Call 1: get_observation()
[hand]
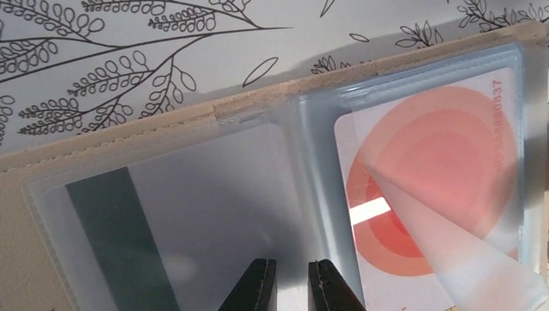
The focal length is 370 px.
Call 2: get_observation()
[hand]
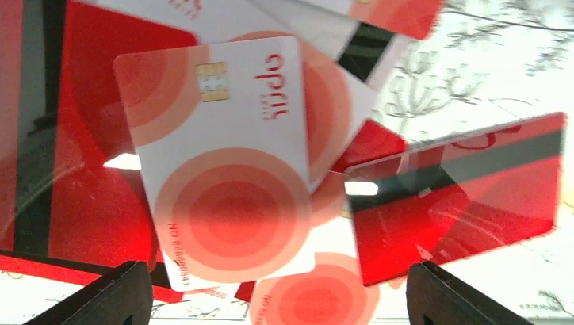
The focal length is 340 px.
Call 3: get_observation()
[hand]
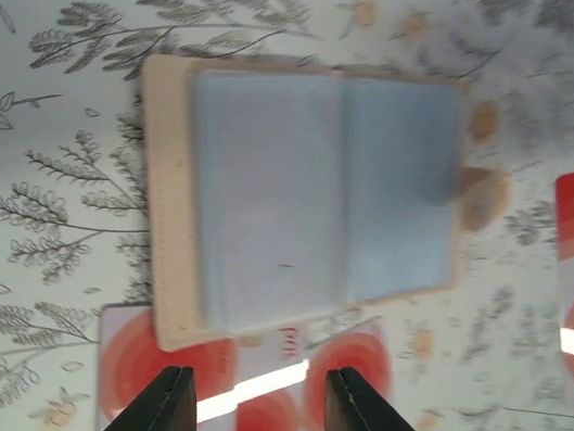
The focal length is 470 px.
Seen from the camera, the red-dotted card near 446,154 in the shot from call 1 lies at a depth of 98 mm.
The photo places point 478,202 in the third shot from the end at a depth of 106 mm.
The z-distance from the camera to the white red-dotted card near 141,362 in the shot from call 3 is 168 mm.
